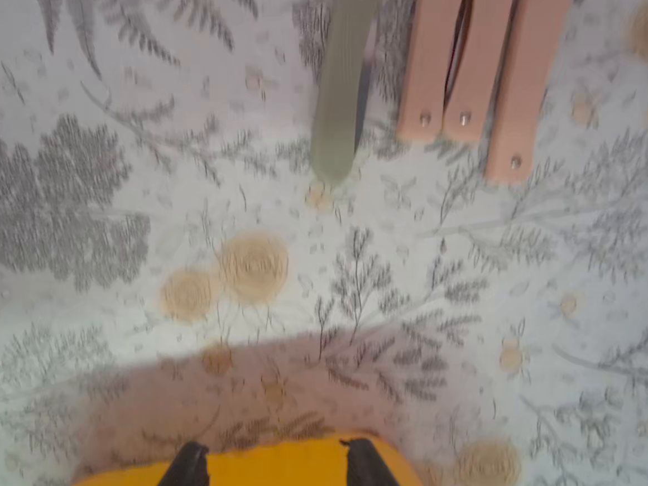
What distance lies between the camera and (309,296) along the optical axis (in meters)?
0.213

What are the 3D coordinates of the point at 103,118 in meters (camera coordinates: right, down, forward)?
(-0.120, -0.063, 0.190)

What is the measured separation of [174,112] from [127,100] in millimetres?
26

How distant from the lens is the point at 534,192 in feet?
0.729

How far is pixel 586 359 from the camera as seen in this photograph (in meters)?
0.235

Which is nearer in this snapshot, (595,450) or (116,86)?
(116,86)

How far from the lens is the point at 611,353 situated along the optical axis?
0.236 m

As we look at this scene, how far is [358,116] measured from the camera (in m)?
0.204

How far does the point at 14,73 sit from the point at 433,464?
314 mm

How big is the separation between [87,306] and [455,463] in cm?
23.4

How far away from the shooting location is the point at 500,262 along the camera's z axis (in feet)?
0.733

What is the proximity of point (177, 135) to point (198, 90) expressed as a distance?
0.025 meters

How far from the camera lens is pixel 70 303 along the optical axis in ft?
0.648

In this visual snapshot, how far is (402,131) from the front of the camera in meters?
0.202

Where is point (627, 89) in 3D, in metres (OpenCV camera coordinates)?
(0.156, -0.074, 0.223)

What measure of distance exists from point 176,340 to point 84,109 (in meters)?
0.129

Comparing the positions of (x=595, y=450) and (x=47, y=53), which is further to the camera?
(x=595, y=450)

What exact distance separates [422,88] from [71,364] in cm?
24.0

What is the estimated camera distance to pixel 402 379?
0.735 feet

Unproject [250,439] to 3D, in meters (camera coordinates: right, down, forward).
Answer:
(-0.046, 0.110, 0.218)
